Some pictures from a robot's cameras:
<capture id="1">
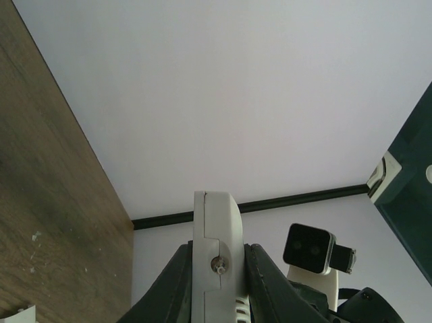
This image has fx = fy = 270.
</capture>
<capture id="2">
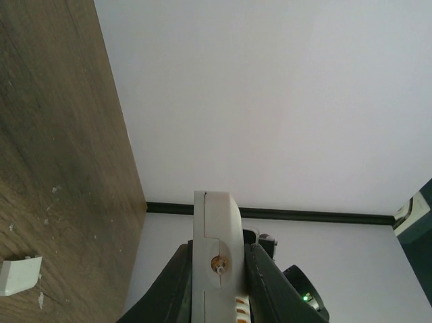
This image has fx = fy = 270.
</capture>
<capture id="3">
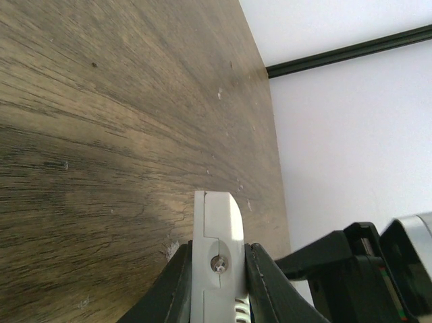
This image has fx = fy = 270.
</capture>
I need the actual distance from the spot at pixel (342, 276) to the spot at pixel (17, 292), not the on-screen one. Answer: 17.9 cm
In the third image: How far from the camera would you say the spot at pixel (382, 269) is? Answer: 16.5 cm
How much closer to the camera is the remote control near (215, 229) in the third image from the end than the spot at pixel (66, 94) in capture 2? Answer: 30.2 cm
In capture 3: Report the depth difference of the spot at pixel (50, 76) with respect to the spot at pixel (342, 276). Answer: -8.1 cm
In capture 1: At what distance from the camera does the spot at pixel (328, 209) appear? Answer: 103.5 cm
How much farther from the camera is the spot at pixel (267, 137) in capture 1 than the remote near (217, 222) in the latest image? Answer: 70.3 cm
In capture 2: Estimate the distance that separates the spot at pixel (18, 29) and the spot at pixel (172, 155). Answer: 51.5 cm
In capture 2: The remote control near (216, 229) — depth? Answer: 8.1 cm
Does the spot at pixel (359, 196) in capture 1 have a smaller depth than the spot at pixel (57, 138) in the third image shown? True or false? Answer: false
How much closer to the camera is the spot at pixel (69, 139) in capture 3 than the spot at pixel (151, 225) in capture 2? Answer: 83.8 cm
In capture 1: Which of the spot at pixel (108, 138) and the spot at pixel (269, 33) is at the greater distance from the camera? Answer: the spot at pixel (108, 138)
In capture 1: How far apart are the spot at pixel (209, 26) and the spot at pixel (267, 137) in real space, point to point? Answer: 36.5 cm
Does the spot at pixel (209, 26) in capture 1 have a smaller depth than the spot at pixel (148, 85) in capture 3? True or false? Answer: false
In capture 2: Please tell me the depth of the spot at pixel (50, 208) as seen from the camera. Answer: 35.8 cm
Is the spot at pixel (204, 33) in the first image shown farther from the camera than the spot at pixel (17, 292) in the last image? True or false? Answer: true
